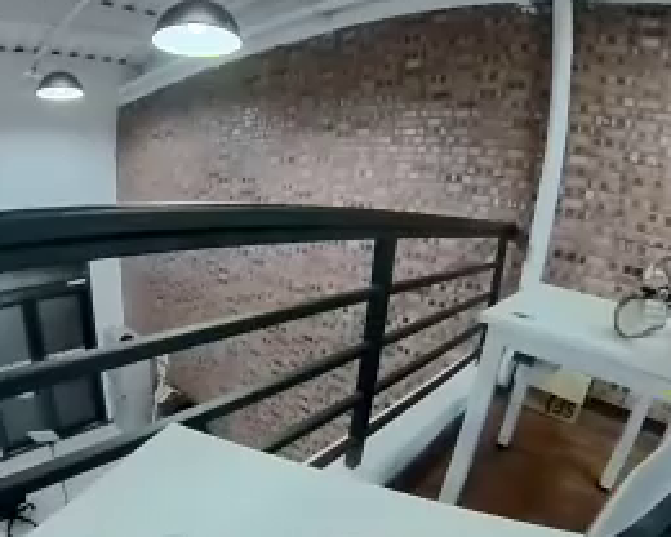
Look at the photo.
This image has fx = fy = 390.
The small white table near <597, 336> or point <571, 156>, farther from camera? Point <571, 156>.
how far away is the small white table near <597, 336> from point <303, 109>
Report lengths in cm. 315.9 centimeters.
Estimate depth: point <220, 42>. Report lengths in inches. 88.9 inches.
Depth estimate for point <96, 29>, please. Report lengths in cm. 359.8 centimeters.
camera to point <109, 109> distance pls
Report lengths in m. 5.542 meters.
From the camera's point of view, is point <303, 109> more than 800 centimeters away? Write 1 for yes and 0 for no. 0
